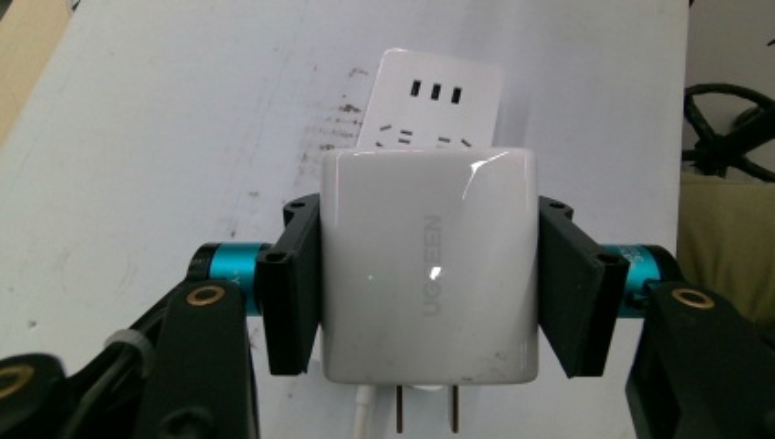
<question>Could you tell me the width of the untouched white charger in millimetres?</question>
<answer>48 millimetres</answer>
